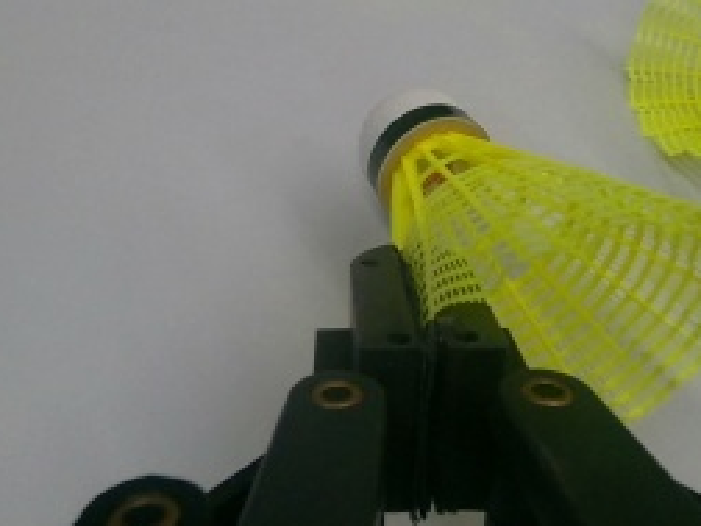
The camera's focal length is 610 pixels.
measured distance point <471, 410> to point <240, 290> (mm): 76
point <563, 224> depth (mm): 121
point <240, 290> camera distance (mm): 140
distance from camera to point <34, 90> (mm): 166
